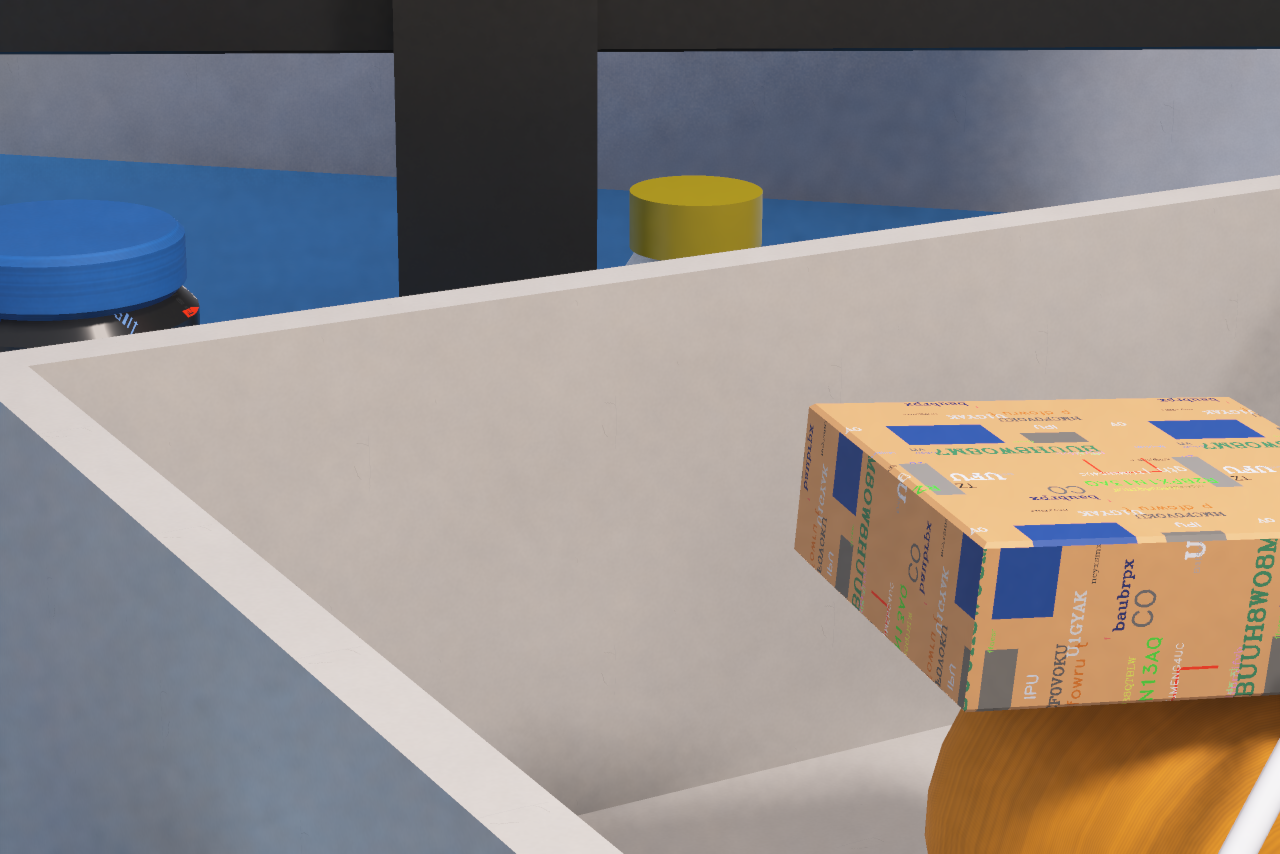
Ranking the box located at column 1055, row 544 and the surface at column 406, row 703 by depth, the farther comes out as the box located at column 1055, row 544.
Ranking the surface at column 285, row 197 and the surface at column 661, row 382 by depth, the farther comes out as the surface at column 285, row 197.
Ranking the surface at column 603, row 95 and the surface at column 87, row 380 by depth, the farther comes out as the surface at column 603, row 95.
Ranking the surface at column 583, row 315 and the surface at column 966, row 79 by depth, the farther comes out as the surface at column 966, row 79.
The real-world distance between the box located at column 1055, row 544 and the surface at column 661, row 382 is approximately 0.160 m.
The straight-line distance between the surface at column 87, row 380 and the surface at column 406, row 703 is 0.172 m.
